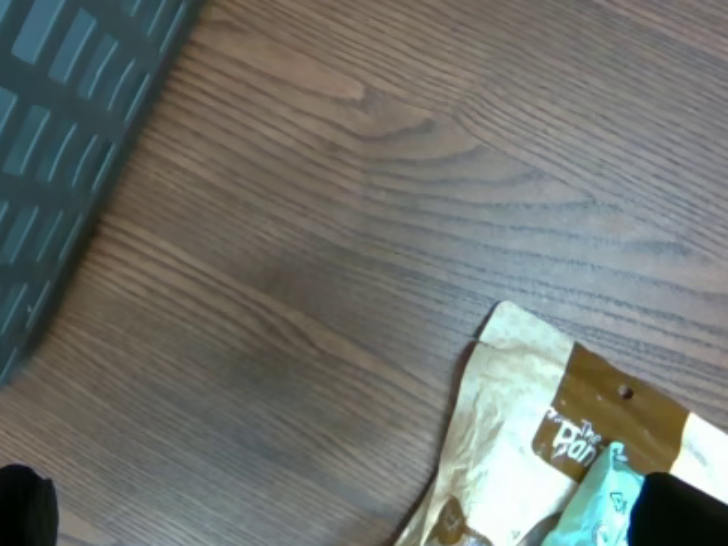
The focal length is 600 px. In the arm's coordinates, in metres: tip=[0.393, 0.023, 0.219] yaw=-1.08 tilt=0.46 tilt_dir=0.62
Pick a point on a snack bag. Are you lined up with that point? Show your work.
Snack bag: at (548, 403)
Going straight down, the gripper lands at: (359, 355)
Error right in the image ≈ 0.093 m
Error up in the image ≈ -0.019 m
Image right, in the arm's axes = (cos(yaw), sin(yaw)) = (cos(-1.08), sin(-1.08)) = (0.471, -0.882)
Image up, in the arm's axes = (-sin(yaw), cos(yaw)) = (0.882, 0.471)
Move = error right × image right + error up × image up = 0.093 × (0.471, -0.882) + (-0.019) × (0.882, 0.471) = (0.027, -0.091) m
Goal = tip + move = (0.393, 0.023) + (0.027, -0.091) = (0.420, -0.068) m
Distance to move = √(0.027² + (-0.091)²) = 0.095 m
Lined up (within 0.02 m)? 0.095 ≥ 0.02, so no
